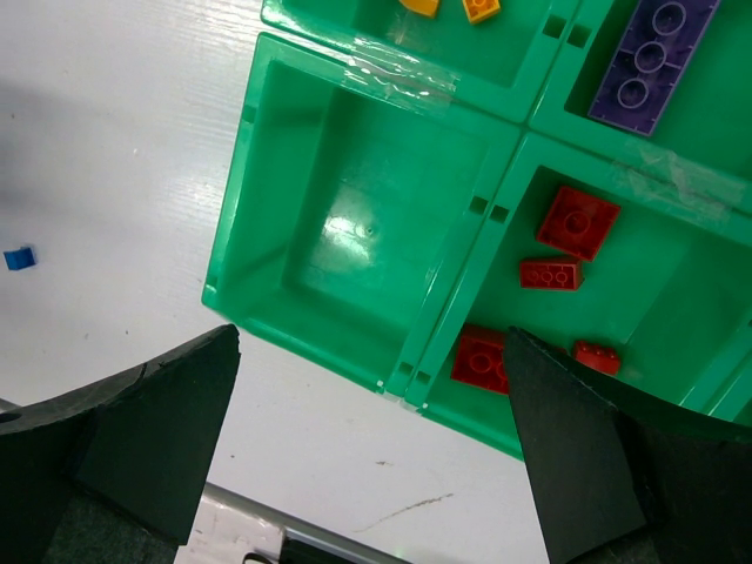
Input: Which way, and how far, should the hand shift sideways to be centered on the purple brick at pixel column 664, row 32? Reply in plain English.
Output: Just about 12.9 cm right.
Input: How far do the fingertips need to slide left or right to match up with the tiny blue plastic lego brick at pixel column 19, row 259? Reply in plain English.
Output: Should be 29.3 cm left.
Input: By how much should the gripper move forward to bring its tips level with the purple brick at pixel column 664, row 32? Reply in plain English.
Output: About 13.6 cm, forward only.
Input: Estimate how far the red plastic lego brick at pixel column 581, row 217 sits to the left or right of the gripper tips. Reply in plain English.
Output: Roughly 10.7 cm right.
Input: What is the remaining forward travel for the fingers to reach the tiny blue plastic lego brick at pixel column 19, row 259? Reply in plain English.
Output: Something like 16.6 cm.
